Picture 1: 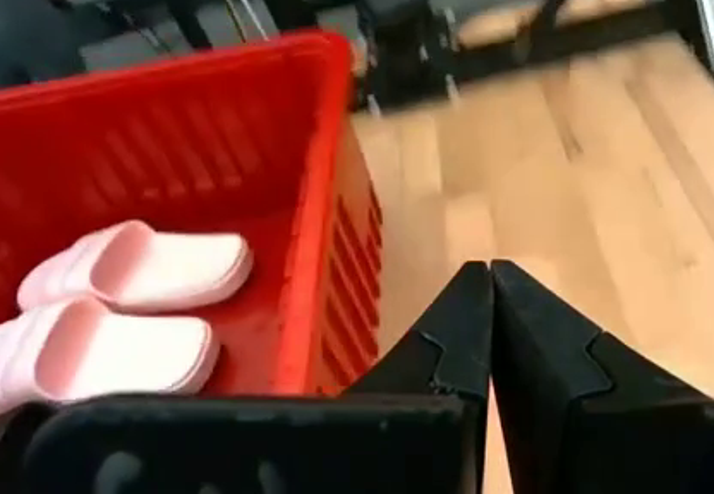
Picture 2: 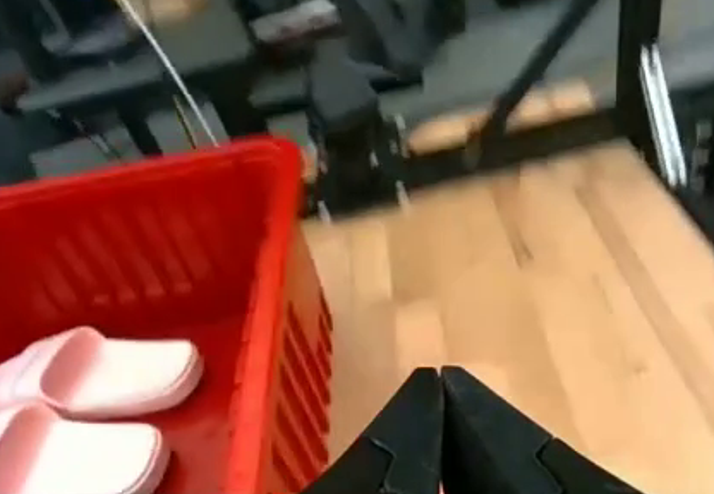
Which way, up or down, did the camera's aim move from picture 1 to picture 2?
Up.

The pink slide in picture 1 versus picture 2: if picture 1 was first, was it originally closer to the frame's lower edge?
No.

